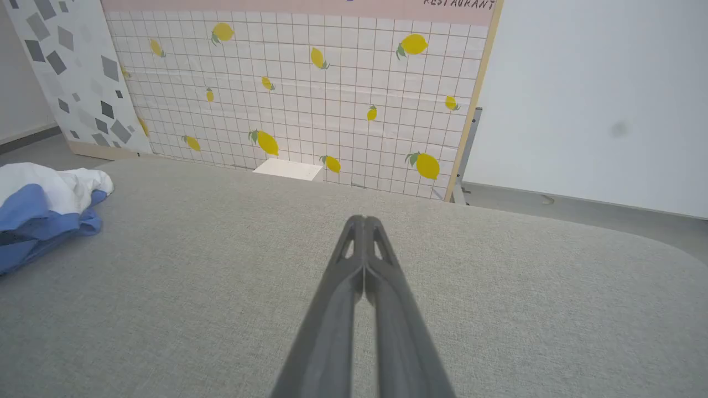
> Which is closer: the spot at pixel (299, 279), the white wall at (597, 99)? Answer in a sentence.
Of the spot at pixel (299, 279) and the white wall at (597, 99), nearest the camera position is the spot at pixel (299, 279).
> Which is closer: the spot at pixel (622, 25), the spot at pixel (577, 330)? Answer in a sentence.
Of the spot at pixel (622, 25) and the spot at pixel (577, 330), nearest the camera position is the spot at pixel (577, 330).
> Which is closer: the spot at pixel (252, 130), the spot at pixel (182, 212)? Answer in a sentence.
Of the spot at pixel (252, 130) and the spot at pixel (182, 212), nearest the camera position is the spot at pixel (182, 212).
